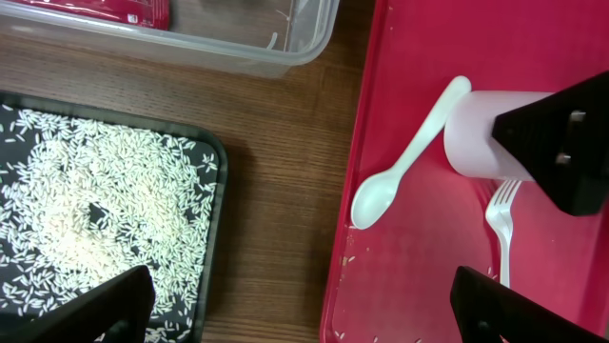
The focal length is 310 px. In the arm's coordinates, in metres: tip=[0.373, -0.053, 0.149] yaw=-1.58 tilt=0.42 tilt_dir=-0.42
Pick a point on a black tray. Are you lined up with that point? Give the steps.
Black tray: pixel (15, 100)
Spot straight below the gripper: (269, 199)
Gap right in the picture ≈ -0.174 m
Gap up in the picture ≈ 0.073 m
Picture right, in the arm's axes = (cos(yaw), sin(yaw)) = (cos(-1.58), sin(-1.58)) = (-0.009, -1.000)
Picture up, in the arm's axes = (-sin(yaw), cos(yaw)) = (1.000, -0.009)
Move = gap right * picture right + gap up * picture up = -0.174 * (-0.009, -1.000) + 0.073 * (1.000, -0.009) = (0.075, 0.173) m
New position = tip + move = (0.373, -0.053) + (0.075, 0.173) = (0.448, 0.120) m
Length of the move = sqrt(0.075^2 + 0.173^2) = 0.189 m
Lined up (within 0.02 m)? 0.189 >= 0.02, so no
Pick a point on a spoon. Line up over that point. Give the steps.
Spoon: pixel (375, 194)
Spot straight below the gripper: (269, 199)
Gap right in the picture ≈ 0.088 m
Gap up in the picture ≈ 0.004 m
Picture right, in the arm's axes = (cos(yaw), sin(yaw)) = (cos(-1.58), sin(-1.58)) = (-0.009, -1.000)
Picture up, in the arm's axes = (-sin(yaw), cos(yaw)) = (1.000, -0.009)
Move = gap right * picture right + gap up * picture up = 0.088 * (-0.009, -1.000) + 0.004 * (1.000, -0.009) = (0.003, -0.088) m
New position = tip + move = (0.373, -0.053) + (0.003, -0.088) = (0.376, -0.141) m
Length of the move = sqrt(0.003^2 + (-0.088)^2) = 0.088 m
Lined up before moving (within 0.02 m)? 0.088 >= 0.02, so no
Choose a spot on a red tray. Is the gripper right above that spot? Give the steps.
Red tray: pixel (520, 44)
Spot straight below the gripper: (269, 199)
Gap right in the picture ≈ 0.228 m
Gap up in the picture ≈ 0.140 m
Picture right, in the arm's axes = (cos(yaw), sin(yaw)) = (cos(-1.58), sin(-1.58)) = (-0.009, -1.000)
Picture up, in the arm's axes = (-sin(yaw), cos(yaw)) = (1.000, -0.009)
Move = gap right * picture right + gap up * picture up = 0.228 * (-0.009, -1.000) + 0.140 * (1.000, -0.009) = (0.138, -0.229) m
New position = tip + move = (0.373, -0.053) + (0.138, -0.229) = (0.511, -0.282) m
Length of the move = sqrt(0.138^2 + (-0.229)^2) = 0.267 m
Lined up (within 0.02 m)? 0.267 >= 0.02, so no
